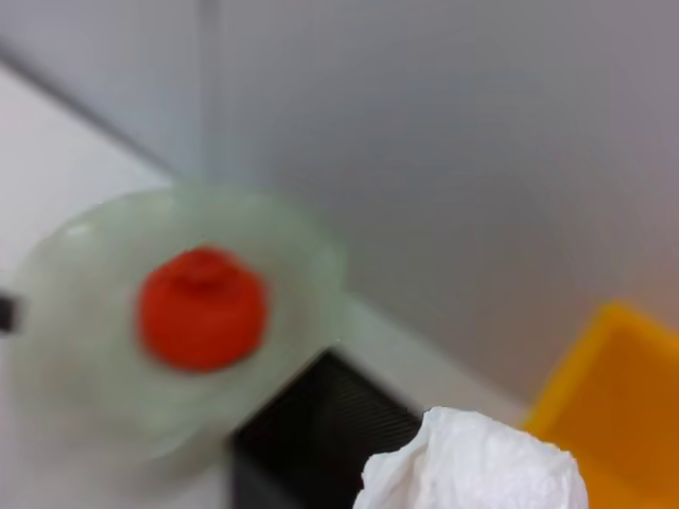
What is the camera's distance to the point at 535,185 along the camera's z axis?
0.345 meters

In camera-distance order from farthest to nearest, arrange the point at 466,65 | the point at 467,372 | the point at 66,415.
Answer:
the point at 467,372
the point at 66,415
the point at 466,65

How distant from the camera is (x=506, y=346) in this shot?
0.428m

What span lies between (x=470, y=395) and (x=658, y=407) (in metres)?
0.118

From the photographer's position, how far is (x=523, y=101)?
1.058 ft

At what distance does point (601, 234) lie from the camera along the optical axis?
34.0 centimetres

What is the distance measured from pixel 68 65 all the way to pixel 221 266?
0.344 m

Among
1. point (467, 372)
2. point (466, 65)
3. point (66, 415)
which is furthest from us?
point (467, 372)

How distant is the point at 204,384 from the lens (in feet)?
1.392

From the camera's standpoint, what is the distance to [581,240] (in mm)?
349

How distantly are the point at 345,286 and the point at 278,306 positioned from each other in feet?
0.169

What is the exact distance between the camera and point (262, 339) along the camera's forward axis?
0.444 m

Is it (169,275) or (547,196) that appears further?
(169,275)

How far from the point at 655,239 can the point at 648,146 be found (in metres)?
0.051

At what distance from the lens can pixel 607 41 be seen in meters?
0.281

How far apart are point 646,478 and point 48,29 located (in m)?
0.624

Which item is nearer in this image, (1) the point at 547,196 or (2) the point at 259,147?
(1) the point at 547,196

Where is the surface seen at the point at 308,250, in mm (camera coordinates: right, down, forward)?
(-28, -4, 472)

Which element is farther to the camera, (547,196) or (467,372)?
(467,372)

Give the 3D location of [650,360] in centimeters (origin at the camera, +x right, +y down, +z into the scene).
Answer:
(16.7, 5.7, 35.6)

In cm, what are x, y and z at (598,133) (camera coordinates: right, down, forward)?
(12.0, -5.9, 30.8)

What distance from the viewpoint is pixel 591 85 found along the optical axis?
29.6 cm

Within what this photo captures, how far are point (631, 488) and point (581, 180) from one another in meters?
0.206
